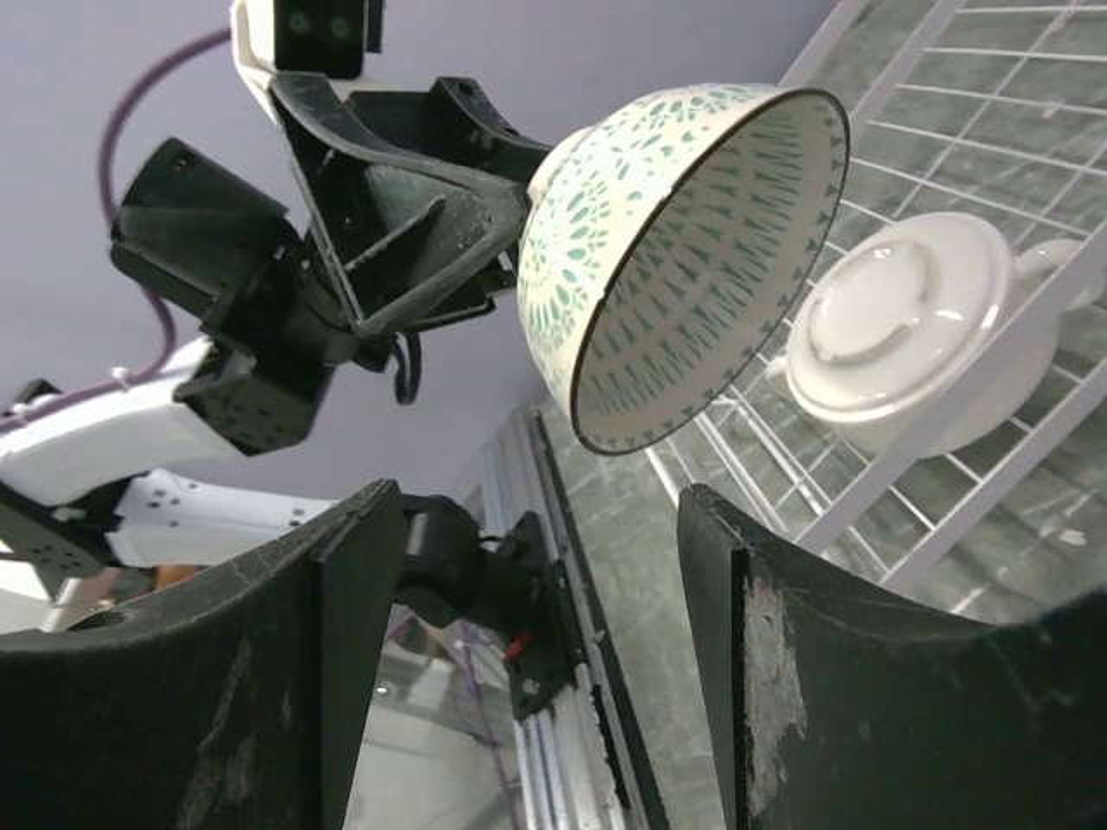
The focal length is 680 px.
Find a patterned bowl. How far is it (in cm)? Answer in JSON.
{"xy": [678, 225], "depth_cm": 23.9}
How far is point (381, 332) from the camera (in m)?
0.245
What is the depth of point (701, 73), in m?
0.684
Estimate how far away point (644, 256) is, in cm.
24.3
